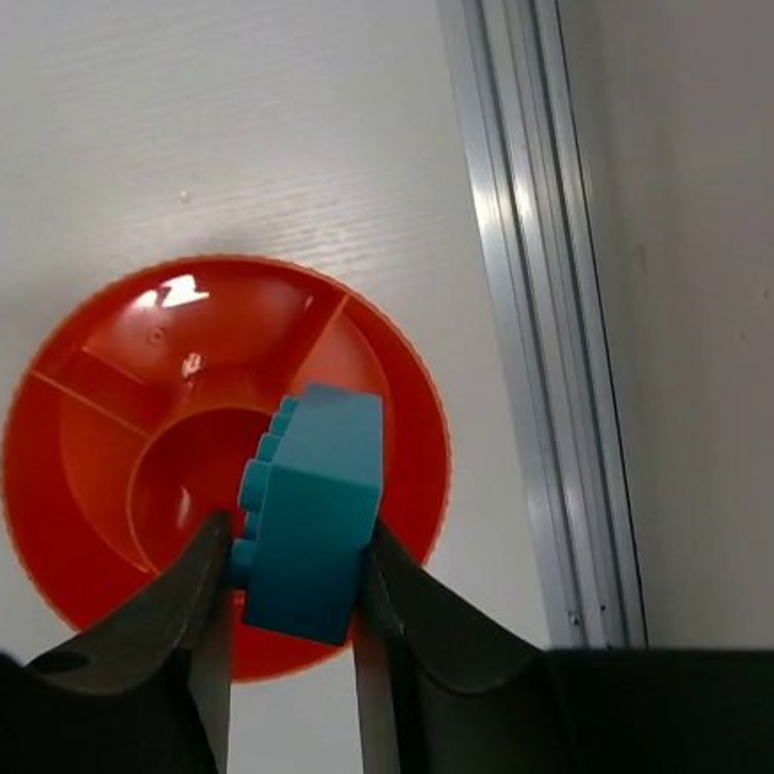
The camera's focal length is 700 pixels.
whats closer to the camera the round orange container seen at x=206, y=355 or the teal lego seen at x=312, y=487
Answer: teal lego
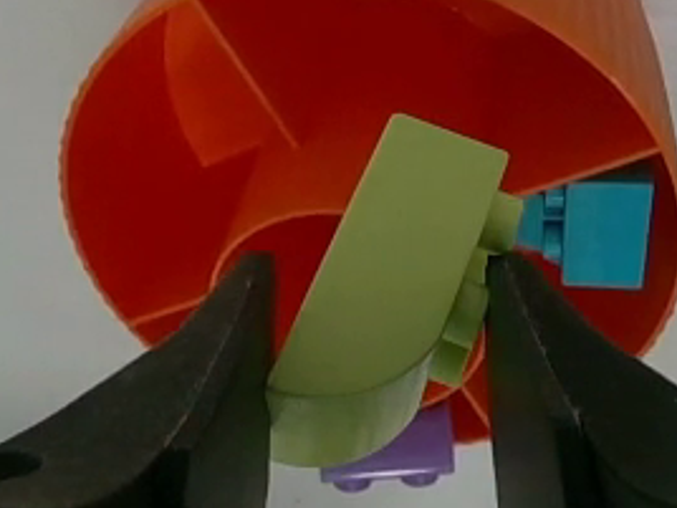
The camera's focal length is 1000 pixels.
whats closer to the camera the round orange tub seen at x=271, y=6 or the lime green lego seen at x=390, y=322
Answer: lime green lego
